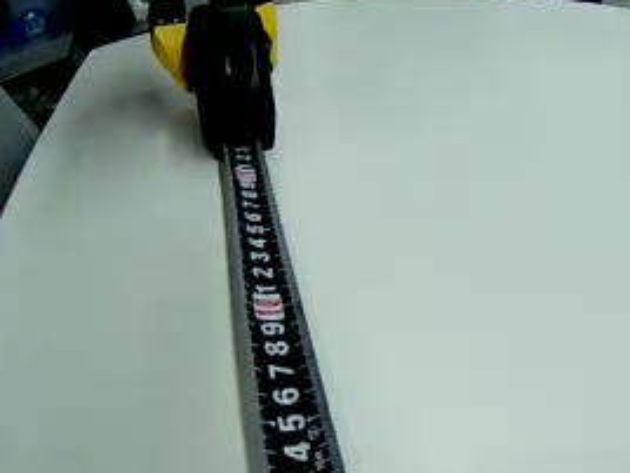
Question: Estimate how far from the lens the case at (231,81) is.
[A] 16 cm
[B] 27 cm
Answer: B

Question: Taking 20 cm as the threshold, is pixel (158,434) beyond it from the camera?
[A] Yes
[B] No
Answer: B

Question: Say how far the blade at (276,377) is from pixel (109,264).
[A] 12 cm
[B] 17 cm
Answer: A

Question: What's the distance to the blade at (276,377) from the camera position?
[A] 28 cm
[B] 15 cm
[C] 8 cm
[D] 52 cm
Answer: B

